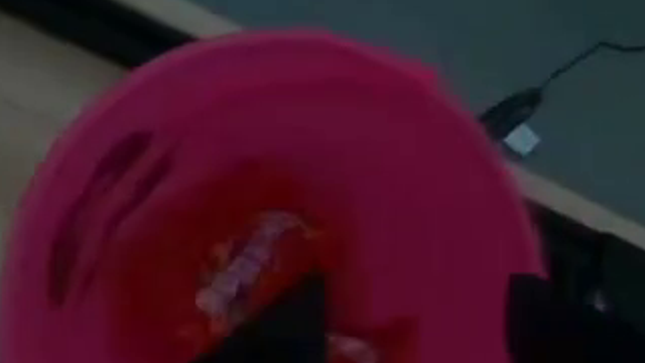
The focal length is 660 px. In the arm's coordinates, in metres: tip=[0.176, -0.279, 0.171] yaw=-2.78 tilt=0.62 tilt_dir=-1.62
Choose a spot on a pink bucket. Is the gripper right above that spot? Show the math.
Pink bucket: at (301, 103)
Going straight down, the gripper lands at: (268, 311)
Error right in the image ≈ -0.003 m
Error up in the image ≈ 0.066 m
Image right, in the arm's axes = (cos(yaw), sin(yaw)) = (cos(-2.78), sin(-2.78)) = (-0.935, -0.354)
Image up, in the arm's axes = (-sin(yaw), cos(yaw)) = (0.354, -0.935)
Move = error right × image right + error up × image up = -0.003 × (-0.935, -0.354) + 0.066 × (0.354, -0.935) = (0.026, -0.061) m
Target = tip + move = (0.176, -0.279) + (0.026, -0.061) = (0.202, -0.340) m
Length of the move = √(0.026² + (-0.061)²) = 0.066 m
Lined up (within 0.02 m)? 0.066 ≥ 0.02, so no
